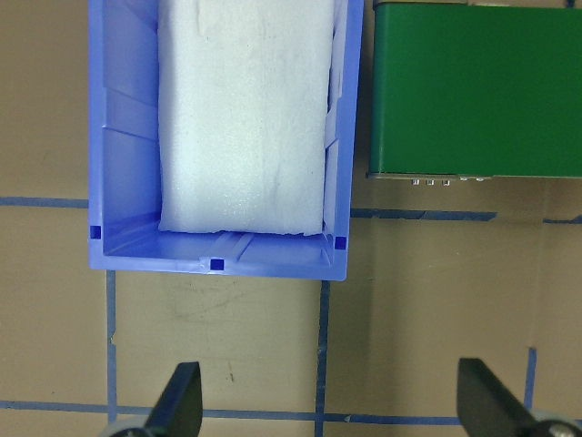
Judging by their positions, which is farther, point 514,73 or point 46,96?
point 46,96

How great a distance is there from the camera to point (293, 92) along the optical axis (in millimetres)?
416

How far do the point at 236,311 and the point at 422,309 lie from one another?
209 millimetres

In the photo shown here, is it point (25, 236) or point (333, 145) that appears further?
point (25, 236)

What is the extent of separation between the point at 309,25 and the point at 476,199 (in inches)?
10.03

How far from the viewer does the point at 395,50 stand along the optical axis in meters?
0.37

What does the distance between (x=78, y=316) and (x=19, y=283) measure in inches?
2.96

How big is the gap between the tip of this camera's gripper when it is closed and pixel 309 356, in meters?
0.33

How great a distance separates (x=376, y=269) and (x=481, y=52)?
238 mm

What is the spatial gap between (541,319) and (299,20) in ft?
1.36

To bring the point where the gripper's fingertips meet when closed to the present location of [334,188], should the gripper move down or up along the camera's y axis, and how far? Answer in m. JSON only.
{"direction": "up", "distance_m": 0.084}

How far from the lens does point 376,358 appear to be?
0.48 metres

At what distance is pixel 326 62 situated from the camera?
1.351 ft

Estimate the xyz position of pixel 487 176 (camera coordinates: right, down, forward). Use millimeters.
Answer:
(178, -40, 387)

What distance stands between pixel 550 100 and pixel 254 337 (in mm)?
380

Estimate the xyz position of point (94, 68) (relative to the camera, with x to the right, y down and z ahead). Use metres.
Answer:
(-0.149, -0.113, 0.315)

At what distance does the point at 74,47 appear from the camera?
0.45 m

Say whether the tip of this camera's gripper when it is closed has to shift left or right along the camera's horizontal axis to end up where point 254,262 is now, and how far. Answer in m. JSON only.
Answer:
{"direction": "left", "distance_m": 0.043}

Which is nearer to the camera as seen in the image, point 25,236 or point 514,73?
point 514,73

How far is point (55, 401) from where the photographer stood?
48.7 centimetres

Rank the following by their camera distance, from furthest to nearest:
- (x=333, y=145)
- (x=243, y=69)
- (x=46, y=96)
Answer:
1. (x=46, y=96)
2. (x=243, y=69)
3. (x=333, y=145)

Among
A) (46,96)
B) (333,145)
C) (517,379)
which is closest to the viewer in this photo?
(333,145)

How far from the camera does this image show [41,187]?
0.46 metres

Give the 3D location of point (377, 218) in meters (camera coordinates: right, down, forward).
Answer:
(0.093, -0.002, 0.464)

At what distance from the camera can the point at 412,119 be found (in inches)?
14.94

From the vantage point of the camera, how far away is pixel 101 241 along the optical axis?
327 mm

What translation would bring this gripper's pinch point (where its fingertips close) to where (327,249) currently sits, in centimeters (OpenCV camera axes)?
(1.8, -3.1, 20.9)
